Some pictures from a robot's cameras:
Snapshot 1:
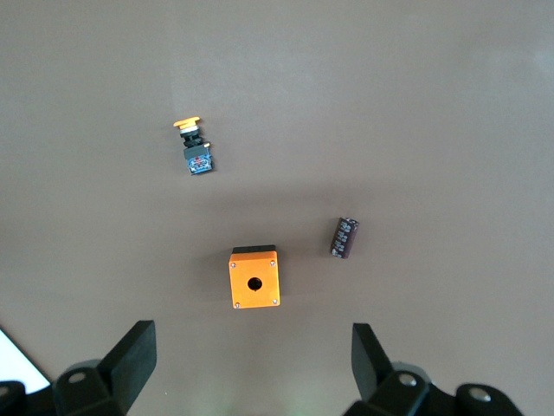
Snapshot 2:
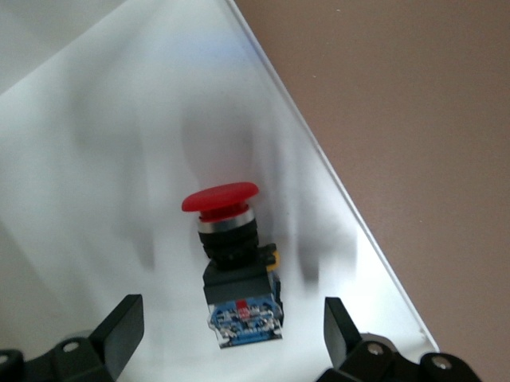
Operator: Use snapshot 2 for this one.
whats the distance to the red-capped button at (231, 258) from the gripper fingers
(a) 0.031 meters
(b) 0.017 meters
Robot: (a) 0.031 meters
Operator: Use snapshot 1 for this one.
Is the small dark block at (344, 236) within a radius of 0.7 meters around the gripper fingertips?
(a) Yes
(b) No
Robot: (a) Yes
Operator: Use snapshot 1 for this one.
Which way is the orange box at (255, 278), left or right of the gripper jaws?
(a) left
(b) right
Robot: (a) left
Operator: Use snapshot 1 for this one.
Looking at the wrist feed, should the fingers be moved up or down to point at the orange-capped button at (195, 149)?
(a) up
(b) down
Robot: (a) up
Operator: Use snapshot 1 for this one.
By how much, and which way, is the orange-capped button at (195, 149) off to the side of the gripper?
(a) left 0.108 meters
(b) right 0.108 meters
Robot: (a) left 0.108 meters
